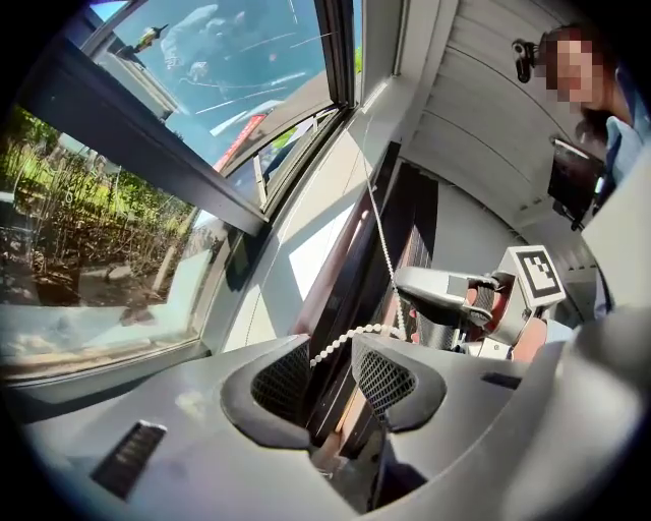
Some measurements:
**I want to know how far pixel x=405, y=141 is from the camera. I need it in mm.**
1491

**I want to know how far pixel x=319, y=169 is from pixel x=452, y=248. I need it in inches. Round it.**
75

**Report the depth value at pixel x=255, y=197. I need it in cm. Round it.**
60

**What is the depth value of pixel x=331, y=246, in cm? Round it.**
58

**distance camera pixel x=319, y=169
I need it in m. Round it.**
0.64

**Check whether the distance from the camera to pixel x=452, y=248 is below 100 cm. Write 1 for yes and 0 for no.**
0

